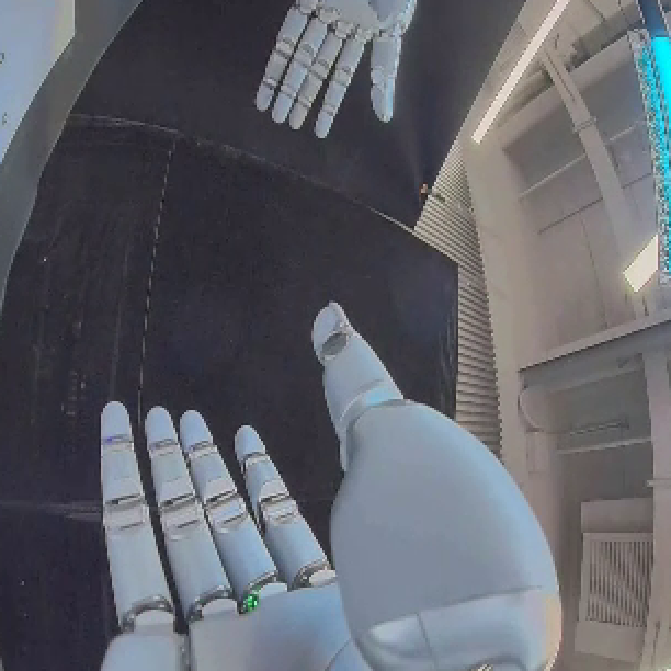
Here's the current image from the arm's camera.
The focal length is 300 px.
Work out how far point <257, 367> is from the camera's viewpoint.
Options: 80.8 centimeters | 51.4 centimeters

80.8 centimeters

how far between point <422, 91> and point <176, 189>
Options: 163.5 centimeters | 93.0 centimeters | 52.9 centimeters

93.0 centimeters

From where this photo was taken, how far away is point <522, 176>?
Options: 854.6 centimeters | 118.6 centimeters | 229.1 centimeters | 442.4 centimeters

229.1 centimeters

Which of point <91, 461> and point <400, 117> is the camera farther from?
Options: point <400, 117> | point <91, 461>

point <400, 117>

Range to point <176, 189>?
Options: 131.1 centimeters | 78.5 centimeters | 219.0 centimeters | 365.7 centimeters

78.5 centimeters

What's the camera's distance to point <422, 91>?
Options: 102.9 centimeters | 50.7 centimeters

102.9 centimeters

